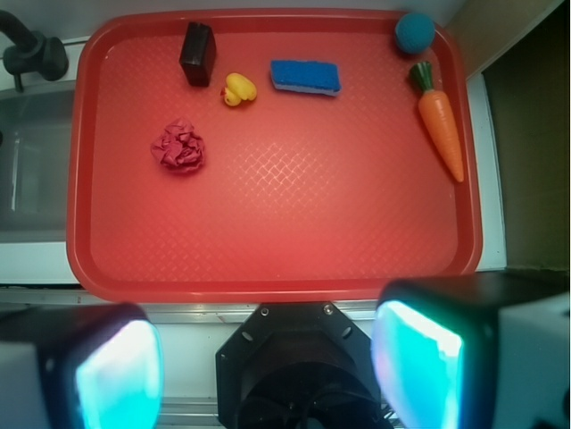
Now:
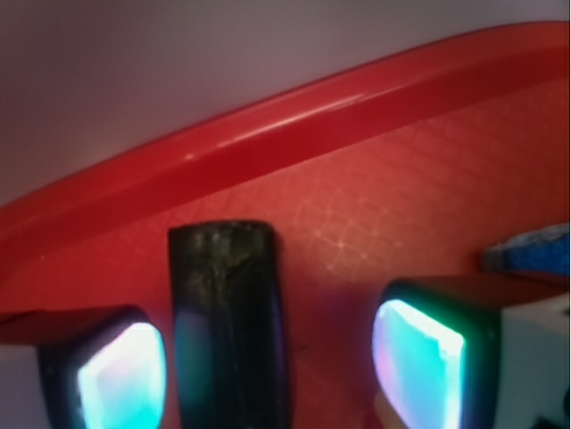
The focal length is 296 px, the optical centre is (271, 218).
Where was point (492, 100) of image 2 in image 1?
[299, 32]
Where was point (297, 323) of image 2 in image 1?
[214, 73]
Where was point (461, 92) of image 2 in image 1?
[288, 25]
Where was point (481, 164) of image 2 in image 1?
[286, 48]
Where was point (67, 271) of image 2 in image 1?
[146, 41]
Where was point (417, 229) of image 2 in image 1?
[259, 59]
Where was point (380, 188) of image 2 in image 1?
[253, 45]
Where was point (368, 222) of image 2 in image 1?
[246, 53]
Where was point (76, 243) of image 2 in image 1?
[152, 33]
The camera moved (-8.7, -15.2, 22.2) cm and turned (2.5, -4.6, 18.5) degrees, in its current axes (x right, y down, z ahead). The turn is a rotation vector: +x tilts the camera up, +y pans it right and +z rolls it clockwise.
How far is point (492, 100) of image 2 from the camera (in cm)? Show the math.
In image 1: (299, 32)
Lens distortion: too large to triangulate
Estimated depth ≈ 9.9 cm
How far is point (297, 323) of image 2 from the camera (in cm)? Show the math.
In image 1: (214, 73)
Lens distortion: small
Without the rotation = (214, 73) rotated by (-2.5, 4.6, -18.5) degrees = (199, 112)
Shift in y = 112 - 323 = -211 px
Pixels from centre = 112 - 218 = -106 px
Depth = (focal length * move down - pixels from centre * move ahead) / shift = (296 * (-15.2) - (-106) * 22.2) / (-211) = (-4499.2 - (-2353.2)) / (-211) = -2146 / (-211) = 10.2 cm
